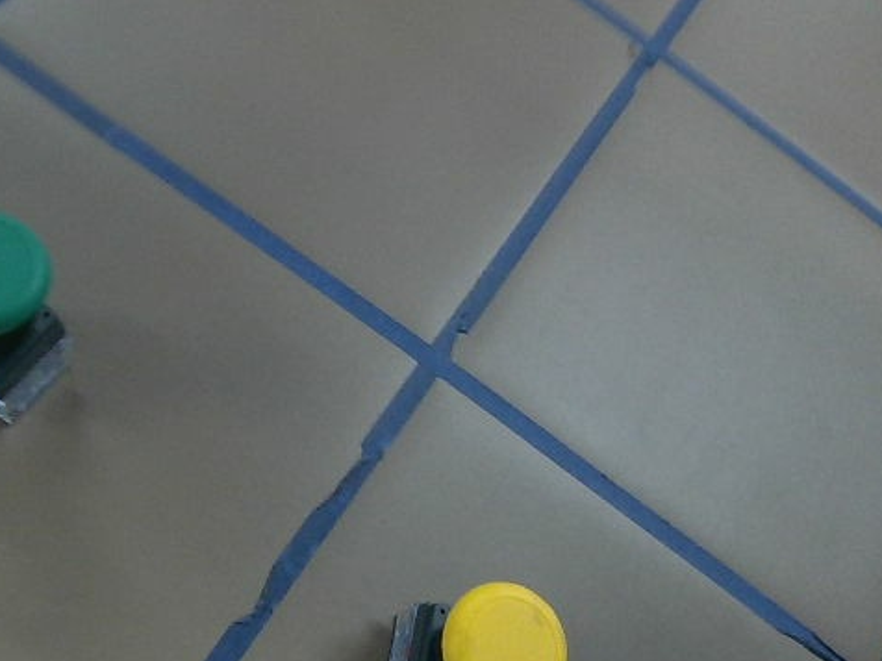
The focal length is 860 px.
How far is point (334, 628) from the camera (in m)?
0.31
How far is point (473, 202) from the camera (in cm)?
38.9
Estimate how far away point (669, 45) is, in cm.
45.8
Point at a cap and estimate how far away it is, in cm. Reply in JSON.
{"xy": [503, 634], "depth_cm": 24.5}
